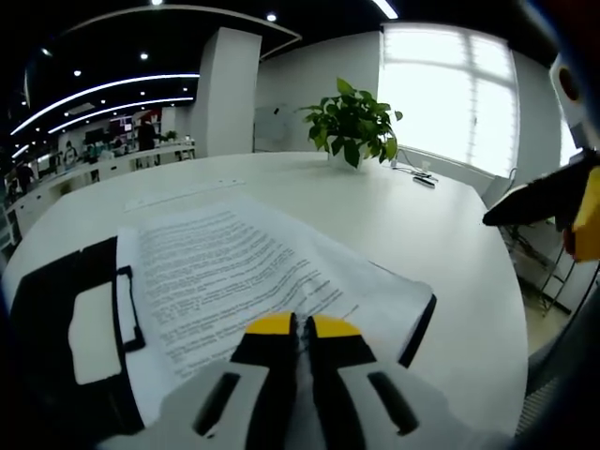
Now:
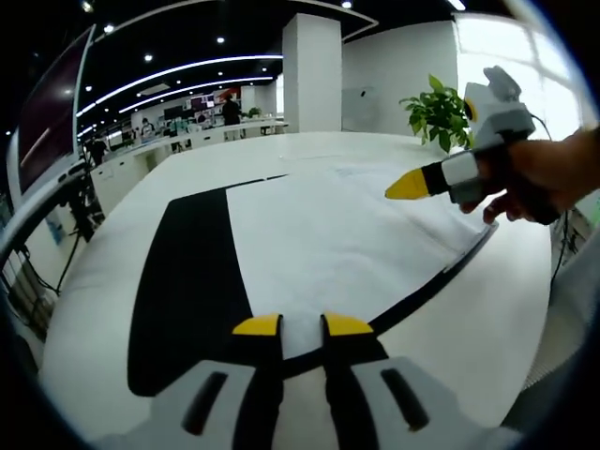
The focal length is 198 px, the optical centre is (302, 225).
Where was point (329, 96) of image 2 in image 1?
[240, 115]
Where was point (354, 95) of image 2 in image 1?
[268, 113]
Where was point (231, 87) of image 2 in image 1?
[152, 108]
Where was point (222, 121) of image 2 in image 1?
[138, 146]
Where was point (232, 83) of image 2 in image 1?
[153, 104]
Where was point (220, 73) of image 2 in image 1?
[142, 93]
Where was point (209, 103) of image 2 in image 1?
[127, 126]
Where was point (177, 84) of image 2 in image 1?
[102, 104]
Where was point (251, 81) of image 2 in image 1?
[172, 101]
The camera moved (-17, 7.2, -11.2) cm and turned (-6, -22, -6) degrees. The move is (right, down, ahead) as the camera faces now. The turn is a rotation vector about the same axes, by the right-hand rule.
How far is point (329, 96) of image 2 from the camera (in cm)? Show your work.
In image 1: (240, 115)
Lens distortion: too large to triangulate
Depth: about 247.9 cm
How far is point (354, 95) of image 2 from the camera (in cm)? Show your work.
In image 1: (268, 113)
Lens distortion: too large to triangulate
Depth: about 294.8 cm
